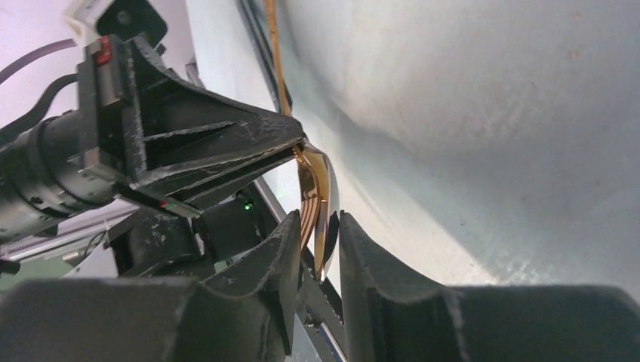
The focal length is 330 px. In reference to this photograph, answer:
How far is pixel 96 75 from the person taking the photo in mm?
179

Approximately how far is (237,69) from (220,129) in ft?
0.508

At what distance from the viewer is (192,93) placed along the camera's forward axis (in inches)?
7.34

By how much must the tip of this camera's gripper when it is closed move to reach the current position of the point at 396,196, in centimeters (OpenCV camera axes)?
(3.7, -1.0, 0.8)

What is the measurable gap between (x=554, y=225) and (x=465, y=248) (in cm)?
3.8

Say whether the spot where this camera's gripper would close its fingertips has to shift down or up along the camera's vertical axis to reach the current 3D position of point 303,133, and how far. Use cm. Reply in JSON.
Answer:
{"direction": "up", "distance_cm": 4.2}

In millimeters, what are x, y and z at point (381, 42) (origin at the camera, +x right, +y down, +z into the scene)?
(24, -57, 133)

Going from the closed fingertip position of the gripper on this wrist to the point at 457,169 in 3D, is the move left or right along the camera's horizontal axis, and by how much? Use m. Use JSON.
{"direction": "right", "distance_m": 0.051}

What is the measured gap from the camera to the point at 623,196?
7.8 centimetres

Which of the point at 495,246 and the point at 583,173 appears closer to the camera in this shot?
the point at 583,173

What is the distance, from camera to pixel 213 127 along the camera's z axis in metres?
0.177

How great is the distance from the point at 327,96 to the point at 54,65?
1.557ft

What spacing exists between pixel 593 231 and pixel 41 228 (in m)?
0.268

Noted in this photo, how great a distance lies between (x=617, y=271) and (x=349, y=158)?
0.122m

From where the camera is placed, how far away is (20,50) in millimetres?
420

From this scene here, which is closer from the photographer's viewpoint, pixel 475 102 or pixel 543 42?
pixel 543 42

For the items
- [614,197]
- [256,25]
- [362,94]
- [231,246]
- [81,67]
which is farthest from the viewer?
[231,246]

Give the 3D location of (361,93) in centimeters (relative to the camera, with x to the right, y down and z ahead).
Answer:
(1.9, -4.2, 15.5)

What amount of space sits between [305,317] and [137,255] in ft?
0.606

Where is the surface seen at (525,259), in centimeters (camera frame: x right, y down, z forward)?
(6.7, 2.6, 10.7)

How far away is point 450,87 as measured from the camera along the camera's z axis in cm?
11.1

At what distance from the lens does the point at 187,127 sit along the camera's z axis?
18.1cm

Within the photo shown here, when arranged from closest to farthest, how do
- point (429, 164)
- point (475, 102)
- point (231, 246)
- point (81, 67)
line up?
point (475, 102) < point (429, 164) < point (81, 67) < point (231, 246)

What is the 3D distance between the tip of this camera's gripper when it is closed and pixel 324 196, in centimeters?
1.5

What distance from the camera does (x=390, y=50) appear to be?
0.130 m

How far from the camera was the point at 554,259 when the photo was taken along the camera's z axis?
0.098 meters
